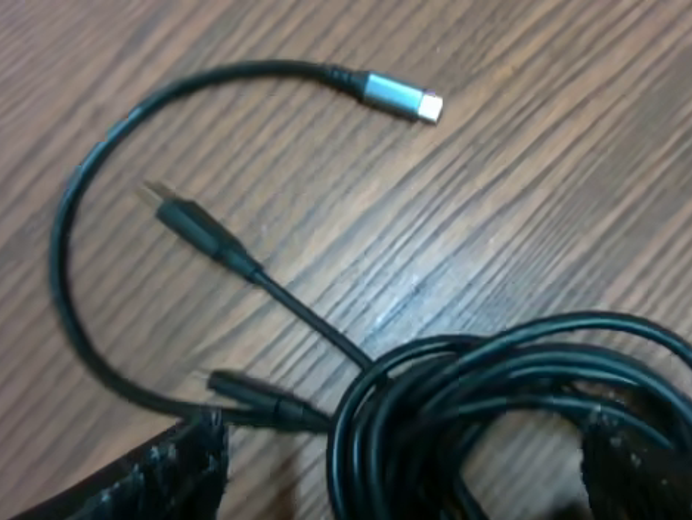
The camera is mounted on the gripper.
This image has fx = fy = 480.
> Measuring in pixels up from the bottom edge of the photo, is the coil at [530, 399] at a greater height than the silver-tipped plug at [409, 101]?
No.
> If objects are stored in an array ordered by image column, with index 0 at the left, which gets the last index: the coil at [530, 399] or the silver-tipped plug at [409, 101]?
The coil.
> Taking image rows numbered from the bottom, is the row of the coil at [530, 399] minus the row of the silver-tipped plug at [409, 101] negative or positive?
Negative.
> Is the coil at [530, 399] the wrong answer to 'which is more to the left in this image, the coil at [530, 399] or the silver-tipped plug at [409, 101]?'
Yes.
